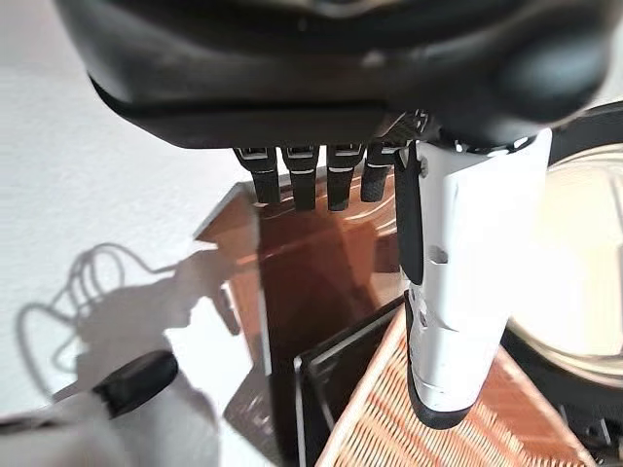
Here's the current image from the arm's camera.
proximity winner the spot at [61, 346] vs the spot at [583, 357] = the spot at [583, 357]
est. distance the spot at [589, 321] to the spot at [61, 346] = 73.8 cm
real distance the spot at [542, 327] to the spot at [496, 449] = 17.8 cm
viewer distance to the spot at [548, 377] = 42.0 cm
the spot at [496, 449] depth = 42.0 cm
